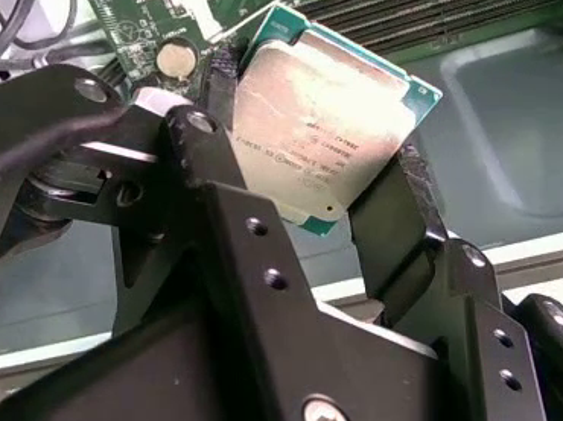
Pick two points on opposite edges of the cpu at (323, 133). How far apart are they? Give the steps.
Physical span ≈ 4.1 cm
Endpoints: (238, 85), (384, 167)
Span in the image = sqrt((384 - 238)^2 + (167 - 85)^2) = 167 px
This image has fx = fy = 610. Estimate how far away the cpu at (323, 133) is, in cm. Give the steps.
Distance from the camera = focal length * physical span / span in the image = 610 * 4.1 / 167 = 15.0 cm
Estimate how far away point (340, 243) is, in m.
0.22
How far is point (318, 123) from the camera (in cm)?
14.3
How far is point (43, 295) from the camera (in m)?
0.26
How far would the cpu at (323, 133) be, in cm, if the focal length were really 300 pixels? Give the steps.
Distance from the camera = focal length * physical span / span in the image = 300 * 4.1 / 167 = 7.4 cm
